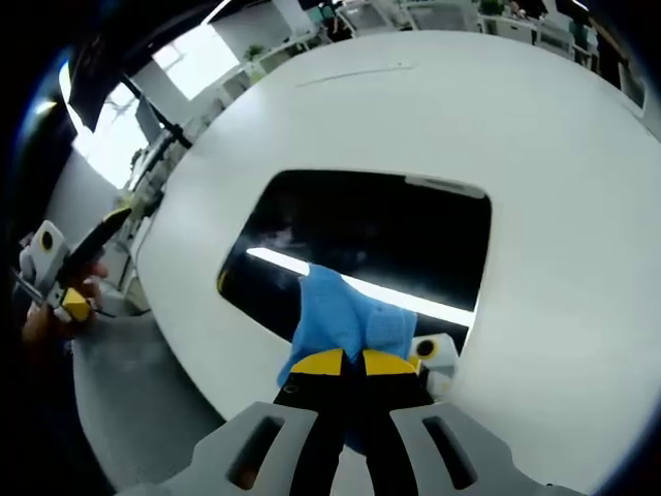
Query: When you look at this photo, can you tell me which of the two, the blue cleaning cloth at pixel (346, 315) or the spot at pixel (333, 135), is positioned farther away from the camera that took it?
Result: the spot at pixel (333, 135)
Query: For this image, determine the depth of the spot at pixel (261, 146). A rough figure will do.
Result: approximately 12 in
Query: Give an estimate of the distance between the spot at pixel (229, 417) and the blue cleaning cloth at pixel (346, 315). A rough figure will do.
Result: approximately 6 in
Query: Can you tell if the spot at pixel (254, 426) is closer to the camera than the spot at pixel (317, 340)?
Result: yes
Query: how far between the spot at pixel (317, 340) and the spot at pixel (261, 146)
A rough figure will do.
Result: approximately 13 in
